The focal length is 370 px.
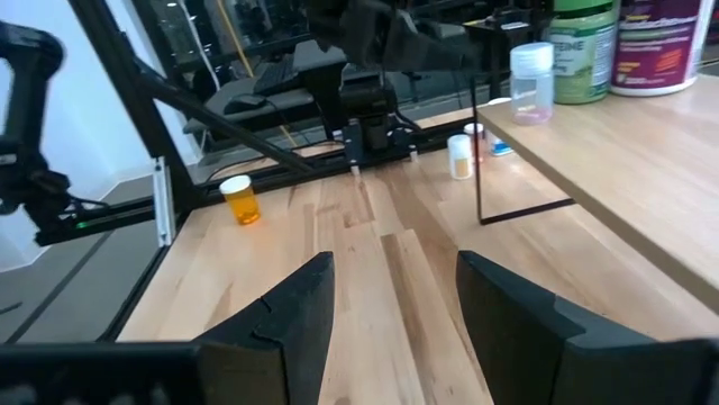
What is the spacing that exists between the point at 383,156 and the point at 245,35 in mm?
3391

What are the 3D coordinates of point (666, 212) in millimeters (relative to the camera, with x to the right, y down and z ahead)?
(157, 4, 189)

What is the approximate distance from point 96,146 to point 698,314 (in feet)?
11.83

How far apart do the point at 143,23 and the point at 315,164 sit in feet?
11.54

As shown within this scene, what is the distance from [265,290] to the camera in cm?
43.3

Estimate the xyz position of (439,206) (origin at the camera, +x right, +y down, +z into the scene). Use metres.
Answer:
(0.102, 0.002, 0.512)

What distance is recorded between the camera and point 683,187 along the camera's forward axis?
0.666 ft

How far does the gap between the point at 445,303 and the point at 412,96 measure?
319.8cm

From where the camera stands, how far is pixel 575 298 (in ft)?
1.09

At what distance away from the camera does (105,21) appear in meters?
0.52

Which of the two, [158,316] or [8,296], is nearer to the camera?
[158,316]

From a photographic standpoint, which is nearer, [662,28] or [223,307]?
[662,28]

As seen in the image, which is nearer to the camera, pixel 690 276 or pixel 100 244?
pixel 690 276

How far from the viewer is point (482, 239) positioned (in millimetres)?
433

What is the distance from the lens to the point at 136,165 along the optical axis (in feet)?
10.17

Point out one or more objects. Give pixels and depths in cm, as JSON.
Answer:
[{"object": "shelf", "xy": [629, 158], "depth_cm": 24.1}, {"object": "purple-labelled bottle", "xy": [658, 45], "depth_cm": 29.1}, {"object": "green bottle", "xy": [584, 51], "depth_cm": 30.2}]

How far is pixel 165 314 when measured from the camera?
43.1 centimetres

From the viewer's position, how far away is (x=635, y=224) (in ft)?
0.61
